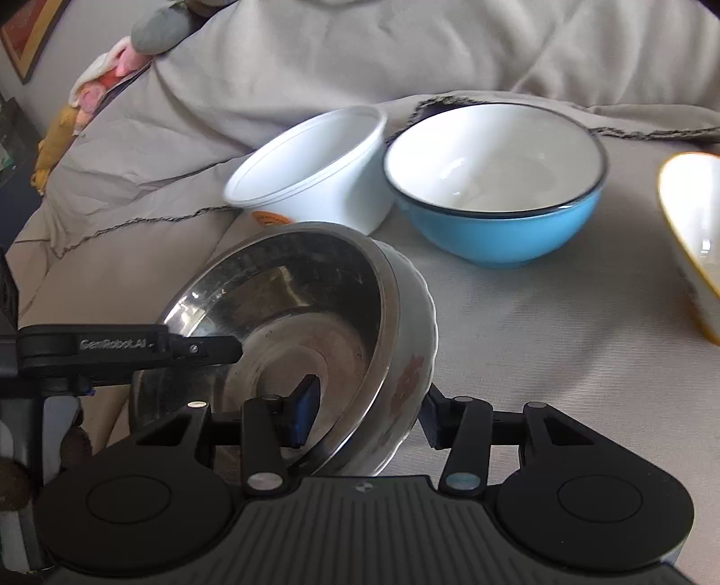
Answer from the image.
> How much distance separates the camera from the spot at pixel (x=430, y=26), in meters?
0.30
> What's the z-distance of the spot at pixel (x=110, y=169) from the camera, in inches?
25
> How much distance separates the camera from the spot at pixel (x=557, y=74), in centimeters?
29
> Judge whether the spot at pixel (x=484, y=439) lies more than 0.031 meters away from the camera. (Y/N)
Y
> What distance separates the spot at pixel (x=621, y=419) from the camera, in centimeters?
12
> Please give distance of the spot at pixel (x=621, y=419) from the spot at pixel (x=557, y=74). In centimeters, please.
39
